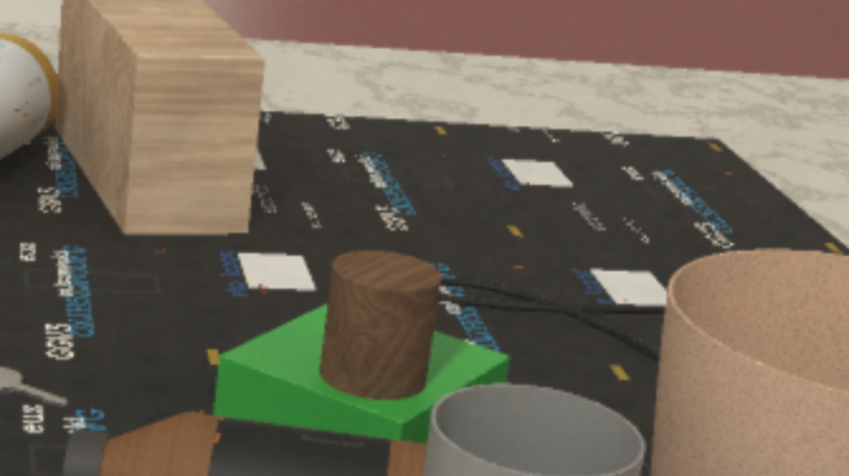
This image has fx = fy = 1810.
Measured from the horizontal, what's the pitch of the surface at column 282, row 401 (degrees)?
90

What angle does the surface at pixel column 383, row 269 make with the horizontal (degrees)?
0

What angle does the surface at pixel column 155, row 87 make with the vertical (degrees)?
0

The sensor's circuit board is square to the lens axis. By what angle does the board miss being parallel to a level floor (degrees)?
71

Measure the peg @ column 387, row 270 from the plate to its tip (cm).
4.8

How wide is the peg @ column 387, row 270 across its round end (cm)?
4.5

